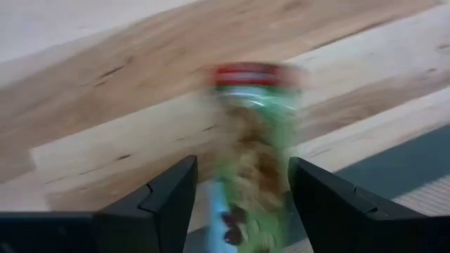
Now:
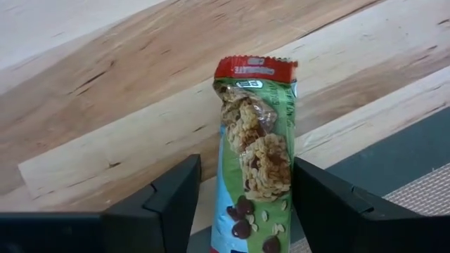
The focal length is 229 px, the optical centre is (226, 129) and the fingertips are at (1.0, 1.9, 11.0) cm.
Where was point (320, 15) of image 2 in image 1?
[330, 31]
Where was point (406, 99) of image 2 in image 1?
[405, 115]
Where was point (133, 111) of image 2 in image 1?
[146, 106]
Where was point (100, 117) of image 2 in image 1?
[113, 109]
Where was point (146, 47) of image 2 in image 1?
[165, 46]
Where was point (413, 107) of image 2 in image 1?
[411, 123]
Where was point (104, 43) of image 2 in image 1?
[123, 39]
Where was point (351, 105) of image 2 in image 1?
[353, 117]
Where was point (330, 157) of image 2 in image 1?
[331, 164]
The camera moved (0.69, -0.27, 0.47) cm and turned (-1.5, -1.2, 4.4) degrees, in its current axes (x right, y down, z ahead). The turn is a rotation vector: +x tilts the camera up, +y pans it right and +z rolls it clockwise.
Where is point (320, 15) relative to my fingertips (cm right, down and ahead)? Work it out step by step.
Same point in image 1: (330, 31)
Lens distortion: small
Without the rotation = (330, 31) rotated by (1.5, 1.2, -4.4) degrees = (329, 15)
Shift in x = 329 - 320 = 9 px, too small to triangulate
Estimated depth ≈ 12.2 cm
Right of the camera = (x - centre x) × depth / focal length = (320 - 226) × 12.2 / 229 = 5.0 cm
Down from the camera = (y - centre y) × depth / focal length = (15 - 129) × 12.2 / 229 = -6.1 cm
Offset = (right, down, depth) - fingertips = (5.0, -6.1, 12.2) - (1.0, 1.9, 11.0) = (4.0, -8.0, 1.2) cm
Between the fingers? no
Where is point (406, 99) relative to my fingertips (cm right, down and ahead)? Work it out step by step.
Same point in image 1: (405, 115)
Lens distortion: small
Without the rotation = (405, 115) rotated by (1.5, 1.2, -4.4) degrees = (411, 95)
Shift in x = 411 - 406 = 5 px, too small to triangulate
Estimated depth ≈ 12.2 cm
Right of the camera = (x - centre x) × depth / focal length = (406 - 226) × 12.2 / 229 = 9.6 cm
Down from the camera = (y - centre y) × depth / focal length = (99 - 129) × 12.2 / 229 = -1.6 cm
Offset = (right, down, depth) - fingertips = (9.6, -1.6, 12.2) - (1.0, 1.9, 11.0) = (8.6, -3.5, 1.2) cm
Between the fingers? no
